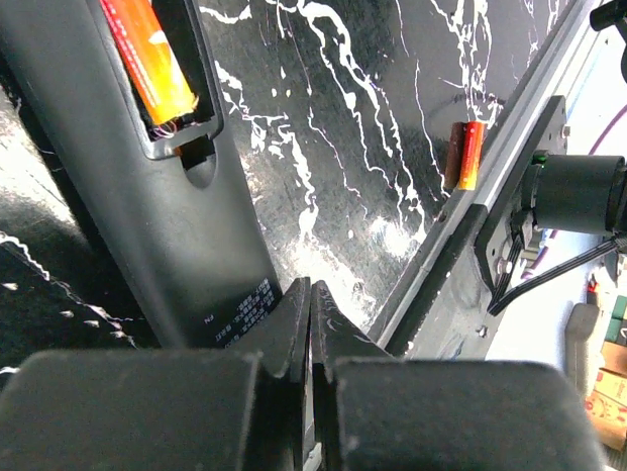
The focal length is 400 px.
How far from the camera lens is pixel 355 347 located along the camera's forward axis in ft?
0.276

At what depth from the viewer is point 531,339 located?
442 mm

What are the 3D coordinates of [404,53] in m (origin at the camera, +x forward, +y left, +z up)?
(0.195, -0.045, 0.091)

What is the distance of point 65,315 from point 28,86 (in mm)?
58

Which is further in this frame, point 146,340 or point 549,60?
point 549,60

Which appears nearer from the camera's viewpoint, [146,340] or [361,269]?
[146,340]

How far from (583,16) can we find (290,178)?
433mm

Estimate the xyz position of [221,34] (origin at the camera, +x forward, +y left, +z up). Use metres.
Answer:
(0.125, 0.029, 0.064)

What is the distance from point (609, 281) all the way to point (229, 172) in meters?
0.826

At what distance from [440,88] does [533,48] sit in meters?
0.160

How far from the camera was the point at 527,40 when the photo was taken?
0.308m

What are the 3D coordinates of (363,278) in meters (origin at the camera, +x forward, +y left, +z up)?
(0.200, -0.026, -0.022)

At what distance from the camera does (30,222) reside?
9.6 centimetres

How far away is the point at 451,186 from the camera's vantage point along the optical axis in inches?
9.95

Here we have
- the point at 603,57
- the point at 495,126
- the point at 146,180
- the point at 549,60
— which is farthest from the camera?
the point at 603,57

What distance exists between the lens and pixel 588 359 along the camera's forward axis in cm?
57.2

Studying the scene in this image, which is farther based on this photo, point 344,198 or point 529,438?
point 344,198

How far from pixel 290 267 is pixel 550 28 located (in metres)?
0.340

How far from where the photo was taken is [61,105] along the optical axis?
80mm

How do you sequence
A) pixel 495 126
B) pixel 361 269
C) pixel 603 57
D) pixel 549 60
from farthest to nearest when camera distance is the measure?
pixel 603 57 → pixel 549 60 → pixel 495 126 → pixel 361 269

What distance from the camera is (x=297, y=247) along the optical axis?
16.3cm

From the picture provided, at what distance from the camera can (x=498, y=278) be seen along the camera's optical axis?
1.012 feet

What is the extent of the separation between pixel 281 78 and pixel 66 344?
110 mm
